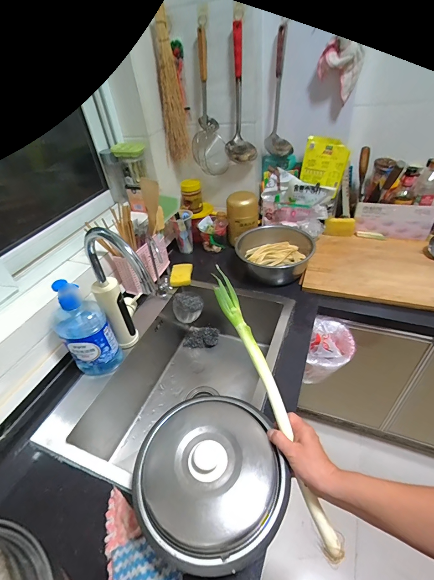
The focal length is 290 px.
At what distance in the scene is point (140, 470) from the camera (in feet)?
1.503

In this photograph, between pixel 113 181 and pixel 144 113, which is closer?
pixel 144 113

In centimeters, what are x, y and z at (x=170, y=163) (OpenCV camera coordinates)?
(-16.4, -44.7, 104.4)

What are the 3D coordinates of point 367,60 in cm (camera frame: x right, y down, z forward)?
(55.2, -84.1, 107.9)

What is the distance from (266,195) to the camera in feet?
3.461

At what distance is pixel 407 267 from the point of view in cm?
88.2

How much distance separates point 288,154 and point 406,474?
4.193ft

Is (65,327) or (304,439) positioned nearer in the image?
(304,439)

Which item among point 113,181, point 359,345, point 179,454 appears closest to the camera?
point 179,454

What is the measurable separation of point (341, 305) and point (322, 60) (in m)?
0.688

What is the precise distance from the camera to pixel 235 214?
1028 mm

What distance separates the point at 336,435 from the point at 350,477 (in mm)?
983

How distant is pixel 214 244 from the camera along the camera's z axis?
1.078 m

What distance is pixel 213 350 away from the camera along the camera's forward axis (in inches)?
39.68

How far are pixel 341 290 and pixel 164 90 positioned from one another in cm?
81.0

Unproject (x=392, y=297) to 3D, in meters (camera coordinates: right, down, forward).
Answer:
(0.481, 0.019, 0.807)

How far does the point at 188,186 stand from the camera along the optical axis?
1.045m

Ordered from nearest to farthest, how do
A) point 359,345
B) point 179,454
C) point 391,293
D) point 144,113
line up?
point 179,454, point 391,293, point 144,113, point 359,345

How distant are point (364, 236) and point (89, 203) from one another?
0.934m

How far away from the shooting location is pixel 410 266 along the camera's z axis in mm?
887

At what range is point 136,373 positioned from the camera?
91.7 centimetres

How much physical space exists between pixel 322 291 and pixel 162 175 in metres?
0.656
